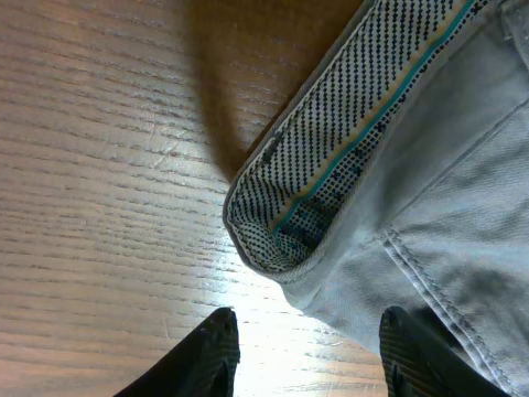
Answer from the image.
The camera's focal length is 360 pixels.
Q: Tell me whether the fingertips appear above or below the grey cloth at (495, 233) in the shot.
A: below
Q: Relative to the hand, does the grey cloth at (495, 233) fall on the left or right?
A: right
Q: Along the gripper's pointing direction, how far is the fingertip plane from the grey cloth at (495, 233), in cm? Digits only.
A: 4.2
